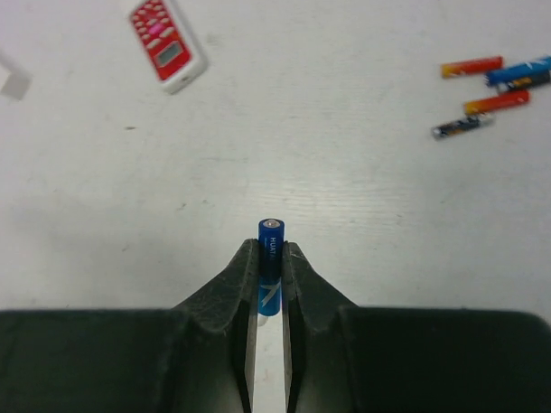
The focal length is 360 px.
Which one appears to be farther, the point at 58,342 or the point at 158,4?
the point at 158,4

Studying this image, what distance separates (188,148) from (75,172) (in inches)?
6.05

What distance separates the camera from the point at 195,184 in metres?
0.356

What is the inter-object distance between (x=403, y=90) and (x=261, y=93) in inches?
5.10

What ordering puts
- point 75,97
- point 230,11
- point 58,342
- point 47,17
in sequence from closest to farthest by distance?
point 58,342 → point 230,11 → point 75,97 → point 47,17

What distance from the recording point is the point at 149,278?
1.188 feet

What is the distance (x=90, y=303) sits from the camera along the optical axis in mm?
384

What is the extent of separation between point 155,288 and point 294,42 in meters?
0.276

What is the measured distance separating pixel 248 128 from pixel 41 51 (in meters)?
0.326

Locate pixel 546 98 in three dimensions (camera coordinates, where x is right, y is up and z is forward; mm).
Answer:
(201, 80, 260)

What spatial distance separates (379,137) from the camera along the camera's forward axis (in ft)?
0.983

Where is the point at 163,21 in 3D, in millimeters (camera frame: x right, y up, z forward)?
(-120, 198, 377)

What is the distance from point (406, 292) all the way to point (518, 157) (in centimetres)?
13.2

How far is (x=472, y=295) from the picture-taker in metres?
0.263

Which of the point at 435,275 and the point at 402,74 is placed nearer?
the point at 435,275

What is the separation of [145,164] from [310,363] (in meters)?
0.366

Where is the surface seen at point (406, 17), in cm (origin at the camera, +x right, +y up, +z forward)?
(11.3, 16.3, 30.3)

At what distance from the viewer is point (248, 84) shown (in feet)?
1.143

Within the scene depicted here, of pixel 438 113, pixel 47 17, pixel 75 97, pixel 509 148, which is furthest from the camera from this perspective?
pixel 47 17

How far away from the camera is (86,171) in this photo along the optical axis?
0.408m

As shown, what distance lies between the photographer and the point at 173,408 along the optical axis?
0.039 m

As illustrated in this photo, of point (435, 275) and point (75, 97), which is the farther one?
point (75, 97)

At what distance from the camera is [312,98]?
1.063ft
